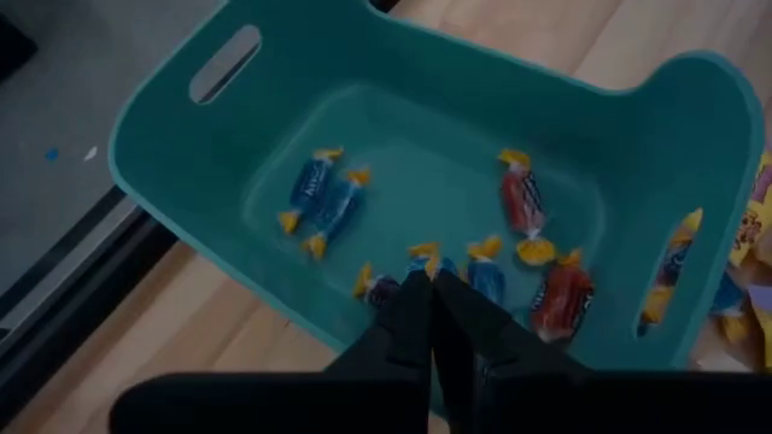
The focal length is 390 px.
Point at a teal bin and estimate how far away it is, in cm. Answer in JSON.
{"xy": [357, 82], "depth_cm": 23.5}
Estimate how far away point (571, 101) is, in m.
0.170
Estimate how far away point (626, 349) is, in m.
0.115
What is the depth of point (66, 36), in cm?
169.3
